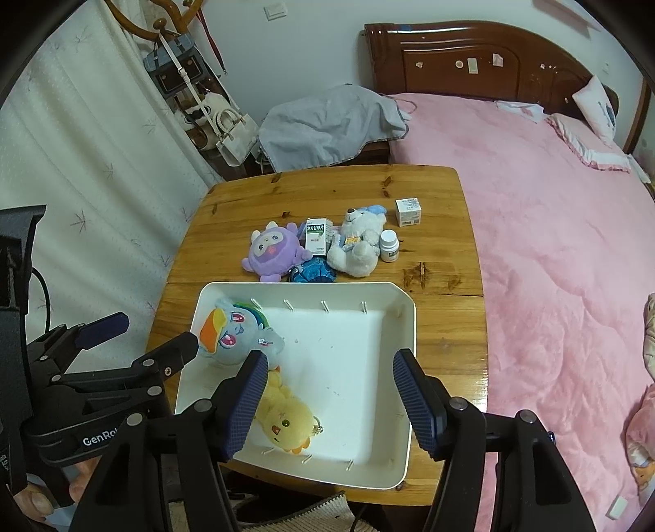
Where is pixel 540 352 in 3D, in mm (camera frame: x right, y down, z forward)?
(442, 133, 385)

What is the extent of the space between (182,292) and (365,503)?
52.1cm

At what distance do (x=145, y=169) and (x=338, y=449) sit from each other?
0.79 meters

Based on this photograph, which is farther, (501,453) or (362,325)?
(362,325)

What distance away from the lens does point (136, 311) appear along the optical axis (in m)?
0.53

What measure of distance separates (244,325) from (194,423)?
0.29m

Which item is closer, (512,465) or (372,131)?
(512,465)

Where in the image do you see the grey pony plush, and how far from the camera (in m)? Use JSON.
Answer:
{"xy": [242, 335], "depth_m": 0.338}

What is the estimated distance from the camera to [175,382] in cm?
38.9

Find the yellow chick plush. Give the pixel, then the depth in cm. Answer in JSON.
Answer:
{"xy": [286, 417], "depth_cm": 27.7}

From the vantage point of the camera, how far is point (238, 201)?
1.859 feet

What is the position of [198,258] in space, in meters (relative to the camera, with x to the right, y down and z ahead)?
(-0.300, -0.070, 0.514)

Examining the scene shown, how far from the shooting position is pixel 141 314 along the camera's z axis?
1.801ft

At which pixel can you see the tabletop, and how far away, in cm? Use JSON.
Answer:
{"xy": [327, 184], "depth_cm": 52.5}

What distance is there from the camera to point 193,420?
66mm

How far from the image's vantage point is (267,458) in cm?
26.7

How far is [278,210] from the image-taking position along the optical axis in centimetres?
52.0

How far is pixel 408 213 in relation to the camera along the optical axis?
0.40m

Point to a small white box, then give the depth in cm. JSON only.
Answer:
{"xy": [408, 212], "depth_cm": 40.1}

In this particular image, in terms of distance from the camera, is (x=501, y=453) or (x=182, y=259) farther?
(x=182, y=259)

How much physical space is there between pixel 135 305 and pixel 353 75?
4.211 feet

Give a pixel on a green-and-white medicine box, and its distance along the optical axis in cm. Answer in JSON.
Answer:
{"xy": [318, 236], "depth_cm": 39.6}

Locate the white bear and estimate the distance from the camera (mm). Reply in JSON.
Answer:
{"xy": [358, 243], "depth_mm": 359}
